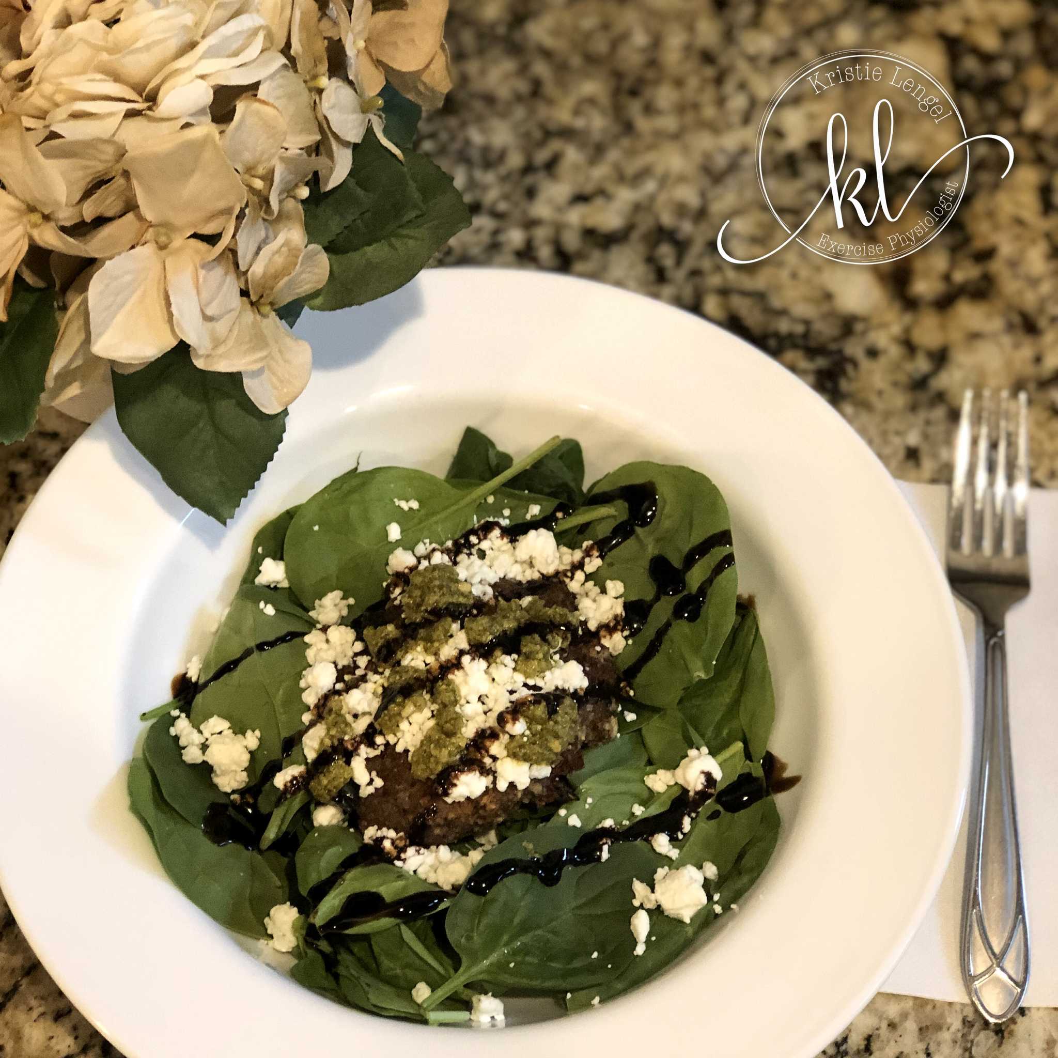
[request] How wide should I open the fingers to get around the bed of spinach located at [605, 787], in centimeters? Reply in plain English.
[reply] The span of the bed of spinach located at [605, 787] from edge to edge is 18.4 centimeters.
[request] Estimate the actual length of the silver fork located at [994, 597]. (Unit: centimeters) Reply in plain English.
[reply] Along its longest axis, the silver fork located at [994, 597] measures 20.1 centimeters.
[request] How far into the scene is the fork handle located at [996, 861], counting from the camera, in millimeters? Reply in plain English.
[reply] The range from the camera to the fork handle located at [996, 861] is 427 millimeters.
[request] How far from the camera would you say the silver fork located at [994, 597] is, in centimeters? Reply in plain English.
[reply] The silver fork located at [994, 597] appears at a camera distance of 46.6 centimeters.
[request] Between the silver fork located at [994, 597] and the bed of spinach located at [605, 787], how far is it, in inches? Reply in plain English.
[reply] Going straight from the bed of spinach located at [605, 787] to the silver fork located at [994, 597] covers 5.8 inches.
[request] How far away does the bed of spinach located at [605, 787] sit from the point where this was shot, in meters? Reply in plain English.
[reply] In camera coordinates, the bed of spinach located at [605, 787] has a depth of 0.417 meters.
